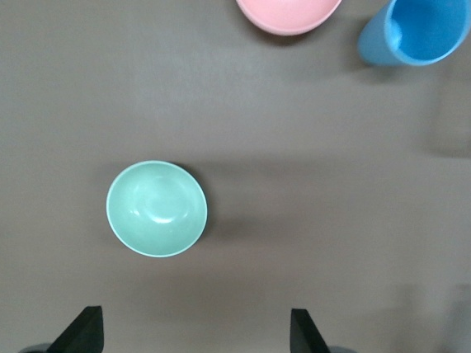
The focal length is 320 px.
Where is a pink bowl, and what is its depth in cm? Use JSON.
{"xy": [280, 16], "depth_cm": 39.3}
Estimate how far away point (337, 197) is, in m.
0.47
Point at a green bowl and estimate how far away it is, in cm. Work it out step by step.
Location: (157, 208)
Endpoints: (106, 209), (206, 209)
Apparent size = 206 − 106 = 100 px
True size ≈ 13.5 cm
Depth = focal length × true size ÷ apparent size = 320 × 13.5 ÷ 100 = 43.2 cm
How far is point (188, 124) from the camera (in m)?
0.45
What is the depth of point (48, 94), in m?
0.44
